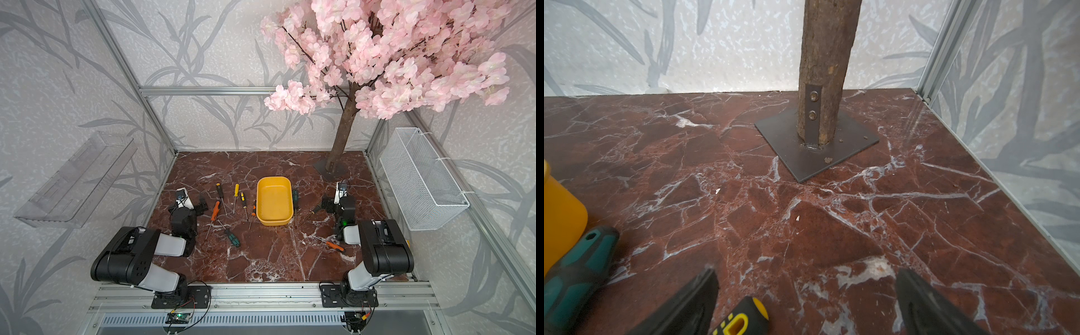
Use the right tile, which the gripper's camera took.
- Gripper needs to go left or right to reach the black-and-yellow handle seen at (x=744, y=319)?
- Left
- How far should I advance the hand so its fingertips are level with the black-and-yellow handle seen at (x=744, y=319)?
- 0.7 cm
